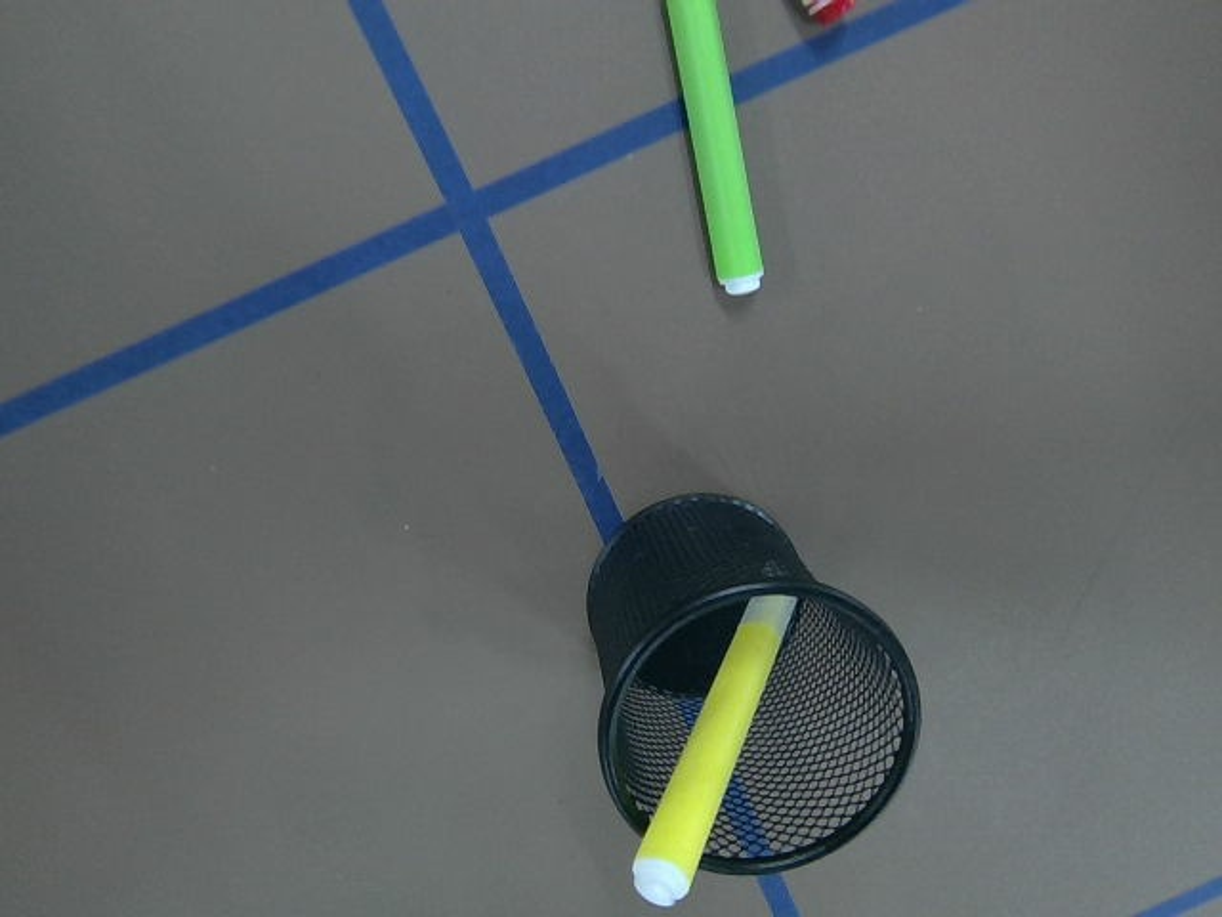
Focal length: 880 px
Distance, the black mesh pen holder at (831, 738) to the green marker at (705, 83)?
about 21.4 centimeters
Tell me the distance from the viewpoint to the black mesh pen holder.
about 28.2 centimeters
